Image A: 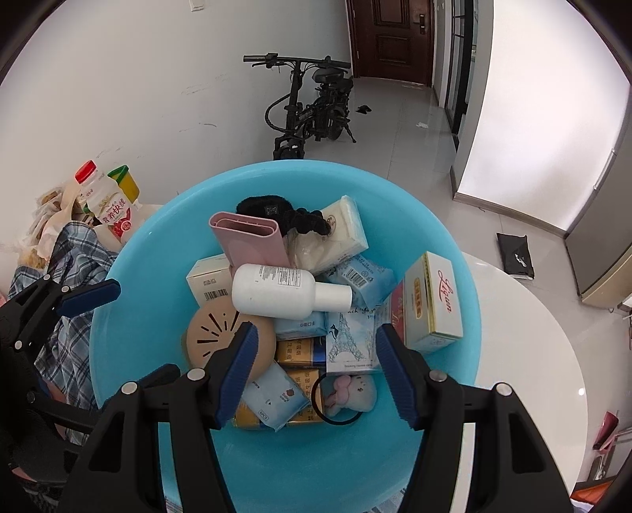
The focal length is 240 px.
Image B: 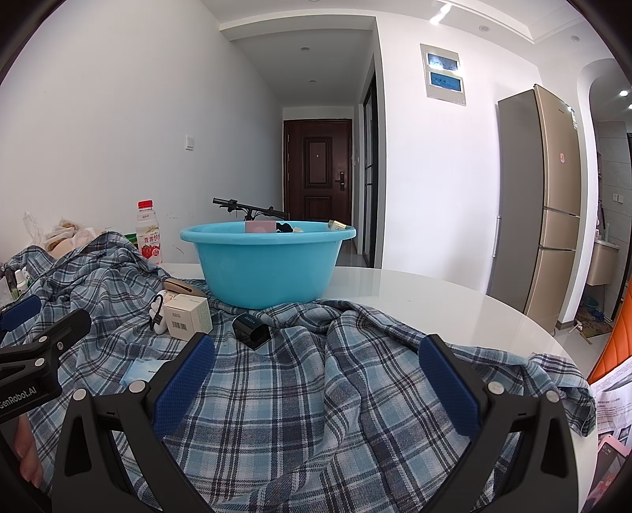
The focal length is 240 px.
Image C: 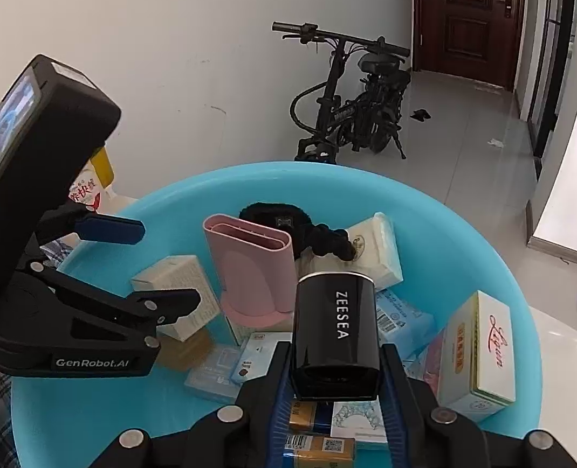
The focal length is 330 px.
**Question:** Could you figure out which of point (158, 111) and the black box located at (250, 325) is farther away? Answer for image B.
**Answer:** point (158, 111)

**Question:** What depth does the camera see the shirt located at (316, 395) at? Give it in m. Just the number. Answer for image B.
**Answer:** 0.211

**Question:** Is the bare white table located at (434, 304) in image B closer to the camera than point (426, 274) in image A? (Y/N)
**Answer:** N

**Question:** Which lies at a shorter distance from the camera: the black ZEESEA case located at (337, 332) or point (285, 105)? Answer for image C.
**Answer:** black ZEESEA case located at (337, 332)

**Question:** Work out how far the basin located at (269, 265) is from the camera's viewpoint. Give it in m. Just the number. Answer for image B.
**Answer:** 0.310

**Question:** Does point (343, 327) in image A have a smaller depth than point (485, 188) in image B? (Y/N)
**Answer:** Y

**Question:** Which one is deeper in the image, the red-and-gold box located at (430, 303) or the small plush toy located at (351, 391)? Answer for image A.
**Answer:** small plush toy

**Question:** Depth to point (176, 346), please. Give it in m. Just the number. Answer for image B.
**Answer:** 0.271

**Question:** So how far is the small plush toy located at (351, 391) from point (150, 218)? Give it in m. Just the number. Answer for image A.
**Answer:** 0.256

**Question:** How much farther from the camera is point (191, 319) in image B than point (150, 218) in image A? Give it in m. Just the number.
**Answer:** 0.060

